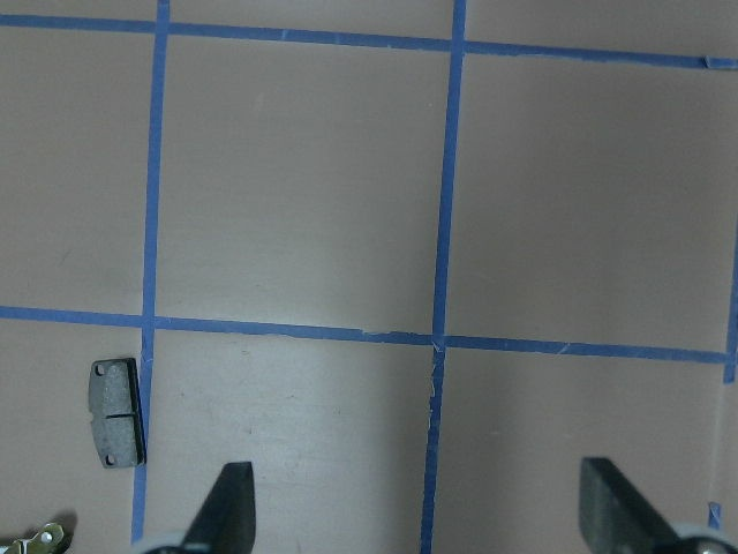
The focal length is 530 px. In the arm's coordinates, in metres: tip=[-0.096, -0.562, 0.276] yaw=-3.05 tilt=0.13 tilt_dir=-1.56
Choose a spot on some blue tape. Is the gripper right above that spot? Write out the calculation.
Blue tape: pixel (140, 510)
Going straight down, the gripper lands at: (386, 352)
Gap right in the image ~ -0.209 m
Gap up in the image ~ -0.128 m
Image right, in the arm's axes = (cos(yaw), sin(yaw)) = (cos(-3.05), sin(-3.05)) = (-0.996, -0.091)
Image up, in the arm's axes = (-sin(yaw), cos(yaw)) = (0.091, -0.996)
Move = gap right * image right + gap up * image up = -0.209 * (-0.996, -0.091) + (-0.128) * (0.091, -0.996) = (0.197, 0.147) m
New position = tip + move = (-0.096, -0.562) + (0.197, 0.147) = (0.101, -0.415) m
Length of the move = sqrt(0.197**2 + 0.147**2) = 0.246 m
Lined up (within 0.02 m)? 0.246 >= 0.02, so no
